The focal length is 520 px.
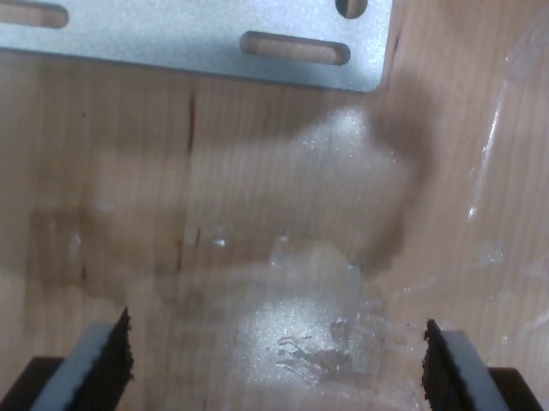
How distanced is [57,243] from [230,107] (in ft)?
0.209

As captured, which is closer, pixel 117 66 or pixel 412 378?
pixel 117 66

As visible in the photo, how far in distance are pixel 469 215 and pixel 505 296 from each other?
3.2 cm

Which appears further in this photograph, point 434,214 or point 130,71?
point 434,214

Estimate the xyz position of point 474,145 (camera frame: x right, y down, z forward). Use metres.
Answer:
(0.062, -0.018, 0.167)

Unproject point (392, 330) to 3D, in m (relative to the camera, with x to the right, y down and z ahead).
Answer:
(0.037, 0.042, 0.174)

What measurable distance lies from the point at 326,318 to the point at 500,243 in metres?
0.063

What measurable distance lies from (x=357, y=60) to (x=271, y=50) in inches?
0.99

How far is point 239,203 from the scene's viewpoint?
0.158m

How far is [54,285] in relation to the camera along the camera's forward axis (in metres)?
0.154

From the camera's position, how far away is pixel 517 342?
0.183m

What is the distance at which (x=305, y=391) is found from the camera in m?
0.174

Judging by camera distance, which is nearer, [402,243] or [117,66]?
[117,66]

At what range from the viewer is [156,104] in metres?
0.148

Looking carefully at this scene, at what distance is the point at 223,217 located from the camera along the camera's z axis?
0.518 ft

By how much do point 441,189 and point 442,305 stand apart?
39 millimetres

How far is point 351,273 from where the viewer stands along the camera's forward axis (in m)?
0.168

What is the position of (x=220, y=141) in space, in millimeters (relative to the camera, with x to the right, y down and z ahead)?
(-18, -18, 153)

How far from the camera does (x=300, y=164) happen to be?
0.520ft

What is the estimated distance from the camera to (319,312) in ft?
0.555

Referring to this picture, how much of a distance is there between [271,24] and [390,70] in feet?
0.128
